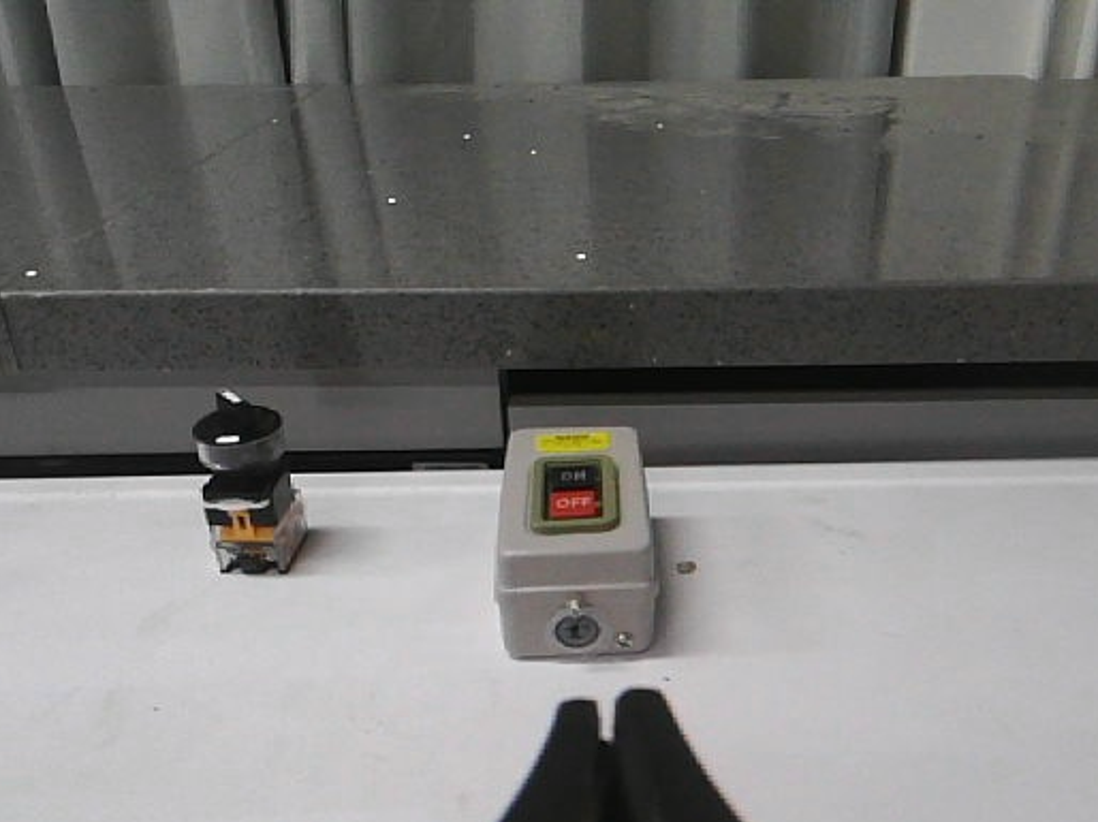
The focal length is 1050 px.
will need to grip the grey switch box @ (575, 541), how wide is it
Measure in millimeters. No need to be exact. approx. 57 millimeters
